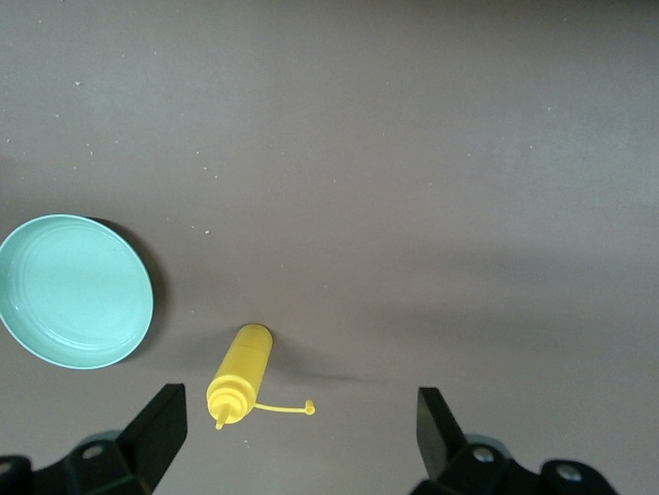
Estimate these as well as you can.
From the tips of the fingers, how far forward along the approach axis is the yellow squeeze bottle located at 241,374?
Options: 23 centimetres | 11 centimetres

23 centimetres

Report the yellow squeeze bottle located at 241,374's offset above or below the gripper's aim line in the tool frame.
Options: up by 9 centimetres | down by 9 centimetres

down by 9 centimetres

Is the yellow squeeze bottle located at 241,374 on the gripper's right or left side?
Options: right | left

left

